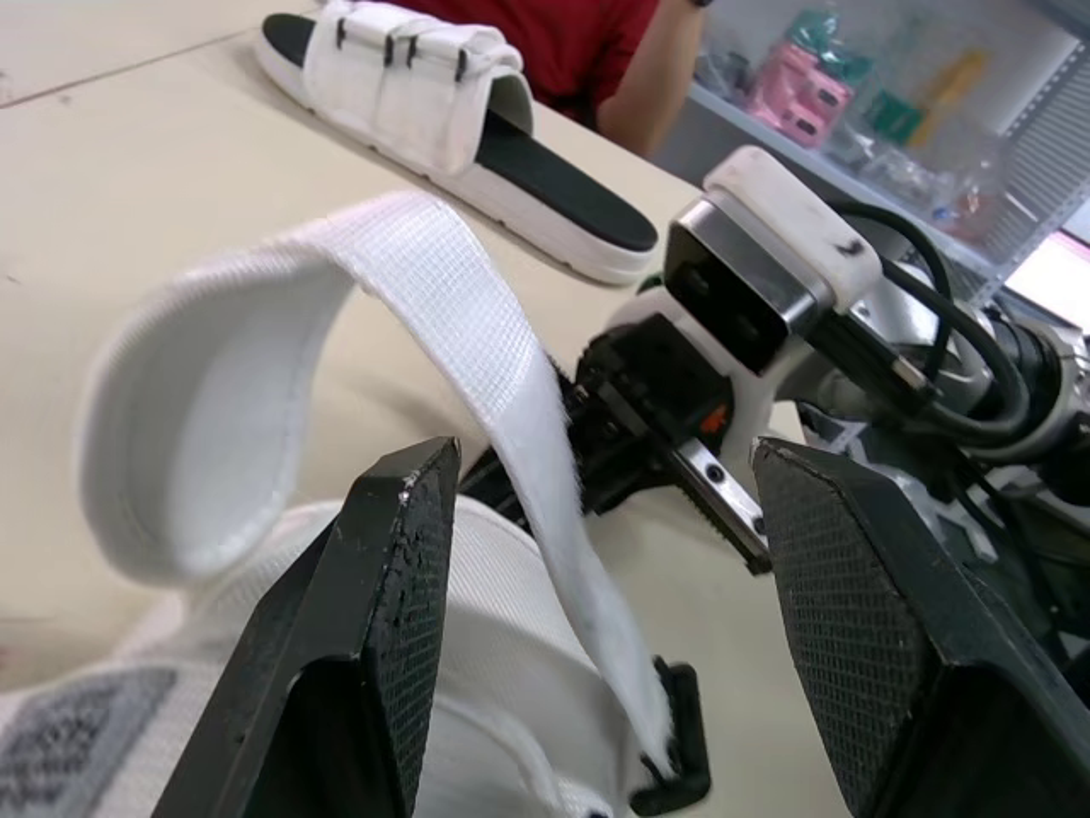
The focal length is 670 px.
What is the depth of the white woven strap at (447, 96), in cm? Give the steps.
Actual span ≈ 13.3 cm
Opposite edges: (305, 64), (530, 115)
Apparent span = √((530 − 305)² + (115 − 64)²) = 231 px
Depth = focal length × actual span / apparent span = 670 × 13.3 / 231 = 38.6 cm
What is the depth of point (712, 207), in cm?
16.2
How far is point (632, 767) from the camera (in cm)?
12.8
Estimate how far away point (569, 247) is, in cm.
37.2
